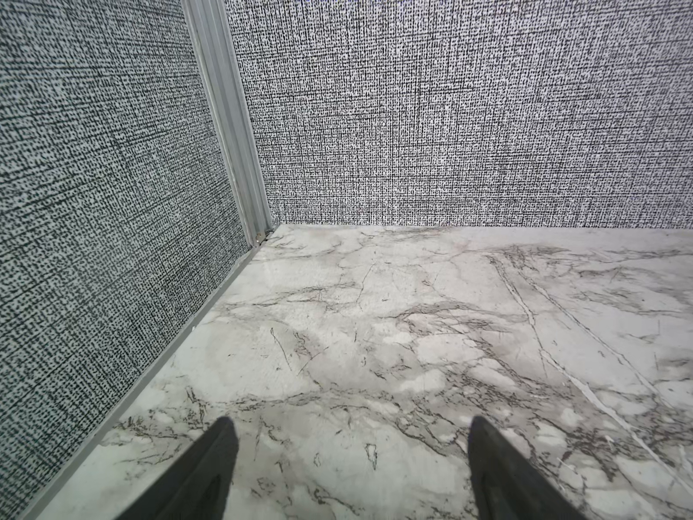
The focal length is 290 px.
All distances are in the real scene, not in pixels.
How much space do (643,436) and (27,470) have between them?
466 mm

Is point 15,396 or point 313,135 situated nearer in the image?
point 15,396

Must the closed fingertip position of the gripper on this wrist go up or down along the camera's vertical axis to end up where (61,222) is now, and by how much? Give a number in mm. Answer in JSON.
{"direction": "up", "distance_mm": 84}

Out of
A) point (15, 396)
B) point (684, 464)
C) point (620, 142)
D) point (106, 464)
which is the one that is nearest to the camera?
point (684, 464)

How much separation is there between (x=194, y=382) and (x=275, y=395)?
0.079 metres

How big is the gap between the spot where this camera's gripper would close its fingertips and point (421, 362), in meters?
0.179

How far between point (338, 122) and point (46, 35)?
1.055ft

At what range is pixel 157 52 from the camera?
35.3 cm

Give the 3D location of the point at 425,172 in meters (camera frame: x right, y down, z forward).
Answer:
(0.129, -0.132, 0.474)

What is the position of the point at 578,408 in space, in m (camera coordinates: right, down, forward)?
(0.172, 0.103, 0.212)

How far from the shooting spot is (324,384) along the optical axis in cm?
24.7

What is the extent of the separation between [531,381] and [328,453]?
169 mm

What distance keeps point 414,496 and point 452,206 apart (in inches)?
15.93

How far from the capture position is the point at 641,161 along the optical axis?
1.351 feet

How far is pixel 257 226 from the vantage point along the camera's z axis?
535mm

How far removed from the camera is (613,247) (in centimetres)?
37.5

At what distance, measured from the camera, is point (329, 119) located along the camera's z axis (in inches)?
18.19

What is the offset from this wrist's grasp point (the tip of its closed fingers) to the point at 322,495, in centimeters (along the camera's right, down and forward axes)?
(-1.5, 8.6, 8.8)

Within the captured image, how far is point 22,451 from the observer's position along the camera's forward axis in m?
0.231

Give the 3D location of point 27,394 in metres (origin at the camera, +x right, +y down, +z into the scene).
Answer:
(-0.259, 0.101, 0.234)

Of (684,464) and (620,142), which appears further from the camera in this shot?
(620,142)

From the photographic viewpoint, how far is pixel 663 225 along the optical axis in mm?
436

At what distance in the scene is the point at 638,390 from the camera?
0.718 ft

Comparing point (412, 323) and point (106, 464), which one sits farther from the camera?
point (412, 323)

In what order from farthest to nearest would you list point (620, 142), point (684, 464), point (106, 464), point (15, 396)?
point (620, 142) > point (15, 396) > point (106, 464) > point (684, 464)

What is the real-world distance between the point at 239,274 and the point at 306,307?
0.425 feet

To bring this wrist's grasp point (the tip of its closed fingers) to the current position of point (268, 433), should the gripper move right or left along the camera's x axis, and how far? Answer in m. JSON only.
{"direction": "left", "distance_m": 0.058}
